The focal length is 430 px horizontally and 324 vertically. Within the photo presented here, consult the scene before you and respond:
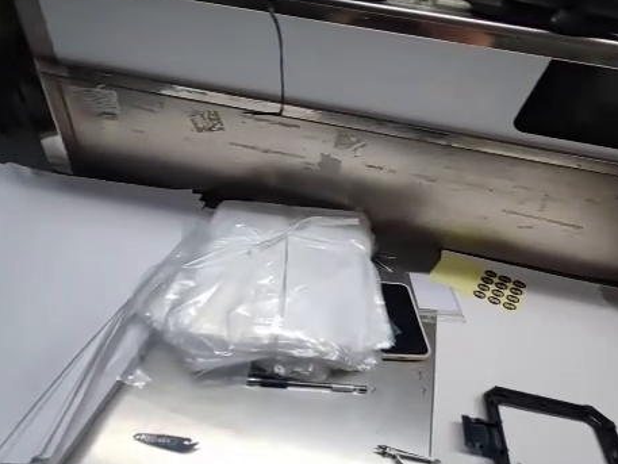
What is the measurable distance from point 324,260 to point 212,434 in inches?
10.50

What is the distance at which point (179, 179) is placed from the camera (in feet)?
2.307

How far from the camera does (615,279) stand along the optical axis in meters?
0.660

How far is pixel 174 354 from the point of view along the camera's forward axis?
454mm

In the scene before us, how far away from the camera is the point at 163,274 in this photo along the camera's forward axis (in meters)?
0.531

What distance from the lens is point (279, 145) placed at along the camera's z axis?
610mm

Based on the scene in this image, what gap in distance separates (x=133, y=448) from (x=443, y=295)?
43.9cm

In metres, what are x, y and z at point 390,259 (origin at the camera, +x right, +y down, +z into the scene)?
(0.125, 0.056, 0.656)

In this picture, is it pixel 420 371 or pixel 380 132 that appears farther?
pixel 380 132

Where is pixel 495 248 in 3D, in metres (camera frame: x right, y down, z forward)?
(0.291, 0.034, 0.666)

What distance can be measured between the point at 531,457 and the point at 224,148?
615 mm

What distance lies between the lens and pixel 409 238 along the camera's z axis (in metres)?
0.685

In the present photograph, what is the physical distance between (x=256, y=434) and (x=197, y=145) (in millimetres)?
506

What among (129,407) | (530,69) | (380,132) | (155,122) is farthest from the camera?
(155,122)

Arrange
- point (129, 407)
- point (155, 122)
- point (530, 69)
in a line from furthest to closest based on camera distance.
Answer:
1. point (155, 122)
2. point (530, 69)
3. point (129, 407)

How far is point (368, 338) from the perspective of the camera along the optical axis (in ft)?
1.476

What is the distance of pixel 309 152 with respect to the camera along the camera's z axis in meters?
0.606

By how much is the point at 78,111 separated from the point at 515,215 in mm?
669

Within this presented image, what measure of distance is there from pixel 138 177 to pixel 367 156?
383 millimetres

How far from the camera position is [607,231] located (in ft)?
2.015

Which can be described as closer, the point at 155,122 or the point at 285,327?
the point at 285,327

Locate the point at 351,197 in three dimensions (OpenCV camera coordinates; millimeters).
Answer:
(65, -70, 653)
